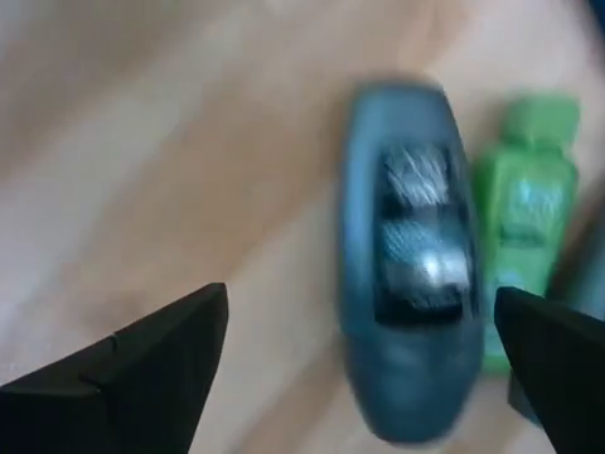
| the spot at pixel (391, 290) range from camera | 0.11m |
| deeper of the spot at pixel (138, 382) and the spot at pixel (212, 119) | The spot at pixel (212, 119) |
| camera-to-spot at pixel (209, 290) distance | 0.10m |
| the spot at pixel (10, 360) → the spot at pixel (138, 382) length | 0.08m |
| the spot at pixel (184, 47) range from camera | 0.11m |
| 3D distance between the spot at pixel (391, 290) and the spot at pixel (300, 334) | 0.05m |
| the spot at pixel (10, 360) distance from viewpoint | 0.12m |
